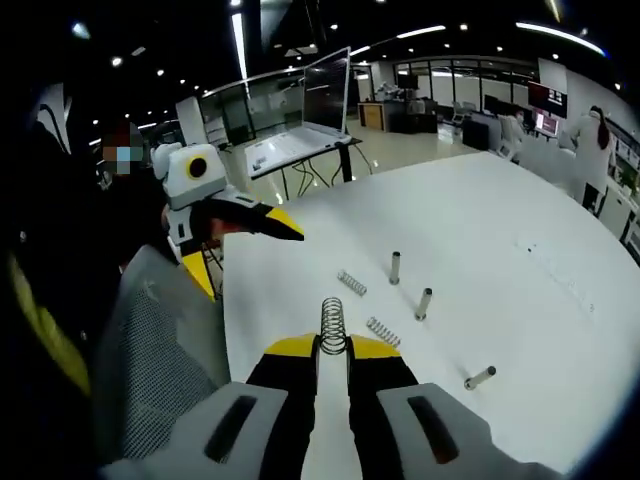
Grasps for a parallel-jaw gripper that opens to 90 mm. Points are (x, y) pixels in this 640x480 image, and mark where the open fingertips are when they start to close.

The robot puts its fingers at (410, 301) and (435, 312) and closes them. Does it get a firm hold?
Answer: Yes

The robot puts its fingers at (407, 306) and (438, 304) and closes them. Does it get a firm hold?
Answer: Yes

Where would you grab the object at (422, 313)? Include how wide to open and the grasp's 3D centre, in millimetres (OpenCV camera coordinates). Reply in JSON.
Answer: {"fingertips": [[406, 295], [441, 314]], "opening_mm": 54, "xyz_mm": [123, 78, 244]}

